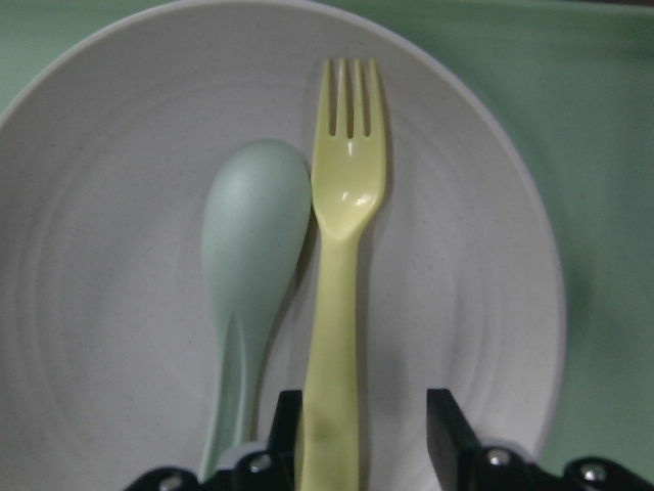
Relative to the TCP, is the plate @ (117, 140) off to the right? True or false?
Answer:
false
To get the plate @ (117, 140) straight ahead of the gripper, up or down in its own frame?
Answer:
up
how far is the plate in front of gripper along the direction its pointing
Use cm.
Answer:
1.6 cm
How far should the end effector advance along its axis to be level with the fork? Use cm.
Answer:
0.8 cm
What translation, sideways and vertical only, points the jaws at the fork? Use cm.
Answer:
left: 0.5 cm and up: 8.4 cm
